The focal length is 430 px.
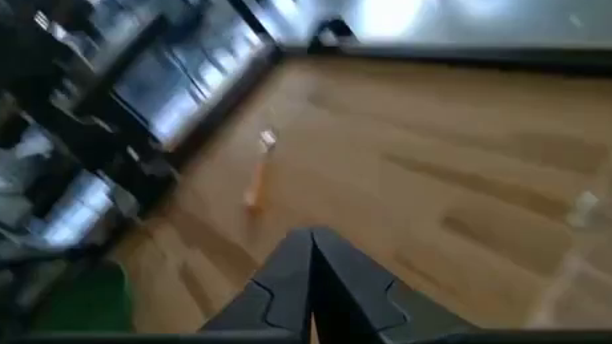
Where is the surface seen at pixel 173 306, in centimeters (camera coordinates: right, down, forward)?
(-17.0, 17.2, 54.2)

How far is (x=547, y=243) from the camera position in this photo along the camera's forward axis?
0.330 metres

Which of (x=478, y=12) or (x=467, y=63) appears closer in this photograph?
(x=467, y=63)

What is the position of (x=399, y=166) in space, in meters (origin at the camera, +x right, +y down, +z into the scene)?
(0.098, -0.006, 0.469)

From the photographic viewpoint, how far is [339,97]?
2.061 ft

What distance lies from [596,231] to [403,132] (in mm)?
228

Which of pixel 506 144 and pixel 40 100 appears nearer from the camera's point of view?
pixel 506 144

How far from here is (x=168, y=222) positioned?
695mm

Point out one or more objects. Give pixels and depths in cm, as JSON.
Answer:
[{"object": "fork", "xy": [261, 177], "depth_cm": 61.3}]

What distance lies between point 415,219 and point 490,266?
3.36 inches

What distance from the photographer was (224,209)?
621mm

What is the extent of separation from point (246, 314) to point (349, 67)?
2.091ft

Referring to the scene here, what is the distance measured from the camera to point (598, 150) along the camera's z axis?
0.353 meters

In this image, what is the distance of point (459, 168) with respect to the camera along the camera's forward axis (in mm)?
421

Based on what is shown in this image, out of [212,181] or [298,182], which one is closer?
[298,182]

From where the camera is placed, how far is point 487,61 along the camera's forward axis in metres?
0.480

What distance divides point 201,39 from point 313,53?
9.604ft

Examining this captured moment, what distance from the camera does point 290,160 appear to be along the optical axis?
1.974ft
